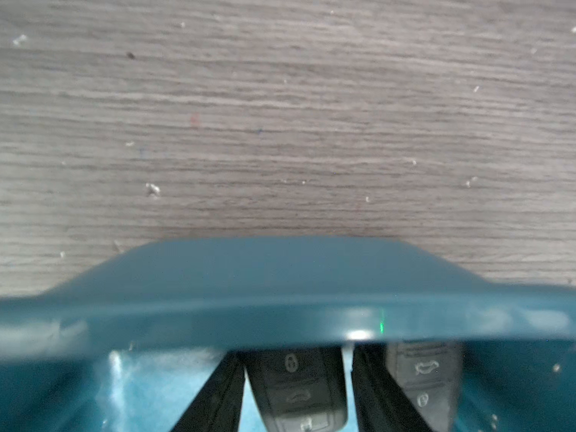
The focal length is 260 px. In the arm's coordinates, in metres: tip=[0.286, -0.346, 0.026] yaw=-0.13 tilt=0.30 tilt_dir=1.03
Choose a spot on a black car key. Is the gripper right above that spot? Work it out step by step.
Black car key: at (287, 399)
Going straight down, the gripper lands at: (293, 366)
Offset right in the picture ≈ -0.004 m
Offset up in the picture ≈ 0.000 m
Picture right, in the arm's axes = (cos(yaw), sin(yaw)) = (cos(-0.13), sin(-0.13)) = (0.992, -0.130)
Picture up, in the arm's axes = (-sin(yaw), cos(yaw)) = (0.130, 0.992)
Move = offset right × picture right + offset up × picture up = -0.004 × (0.992, -0.130) + 0.000 × (0.130, 0.992) = (-0.004, 0.001) m
New position = tip + move = (0.286, -0.346) + (-0.004, 0.001) = (0.282, -0.345) m
Distance to move = √((-0.004)² + 0.001²) = 0.004 m
Lined up (within 0.02 m)? 0.004 < 0.02, so yes
